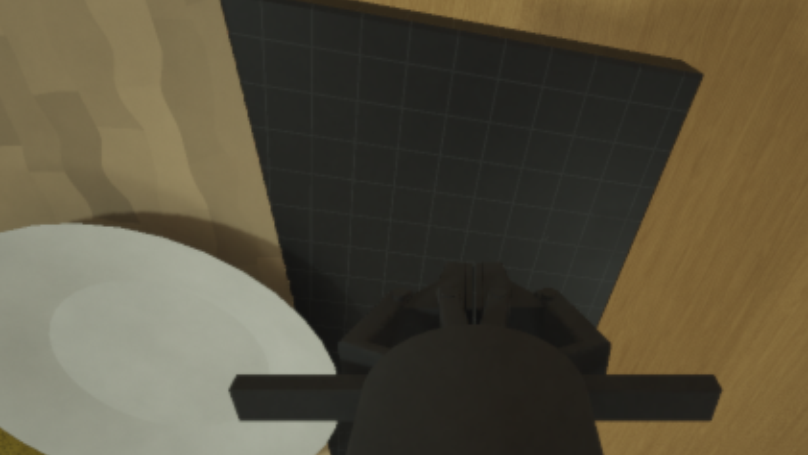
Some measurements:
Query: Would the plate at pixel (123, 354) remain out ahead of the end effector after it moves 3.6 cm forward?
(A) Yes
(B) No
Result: A
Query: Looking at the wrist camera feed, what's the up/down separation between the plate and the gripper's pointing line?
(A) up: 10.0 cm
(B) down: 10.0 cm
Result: B
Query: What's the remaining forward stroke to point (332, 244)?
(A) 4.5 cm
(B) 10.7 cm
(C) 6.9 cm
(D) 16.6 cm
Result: C
